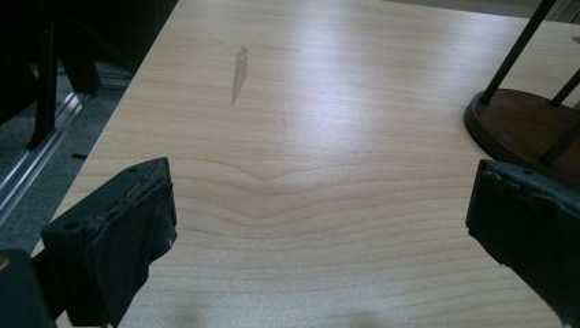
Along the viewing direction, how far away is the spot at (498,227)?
~0.081 meters
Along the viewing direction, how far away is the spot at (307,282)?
~0.123 meters
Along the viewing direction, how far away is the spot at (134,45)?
~1.183 meters
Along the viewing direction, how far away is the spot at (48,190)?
~0.910 meters
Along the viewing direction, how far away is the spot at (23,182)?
~0.921 meters
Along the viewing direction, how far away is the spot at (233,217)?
~0.140 meters
